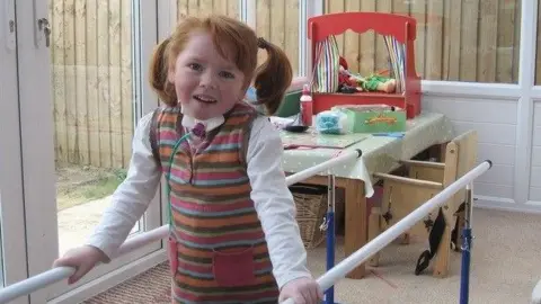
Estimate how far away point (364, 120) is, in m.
3.744
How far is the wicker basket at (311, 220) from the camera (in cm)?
355.9
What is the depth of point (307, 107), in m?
3.965
